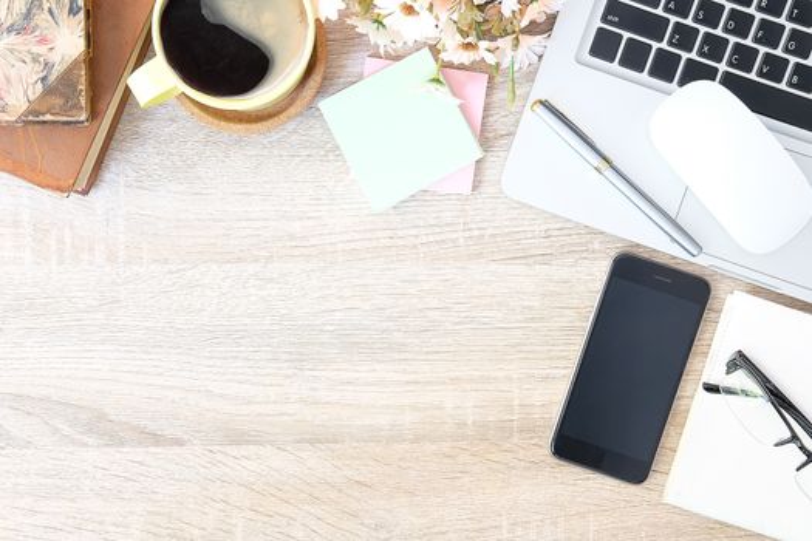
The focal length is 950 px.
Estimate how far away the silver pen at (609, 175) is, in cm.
69.8
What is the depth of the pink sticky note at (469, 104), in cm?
72.5
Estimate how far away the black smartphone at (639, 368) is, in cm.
73.3
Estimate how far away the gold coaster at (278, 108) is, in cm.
69.2
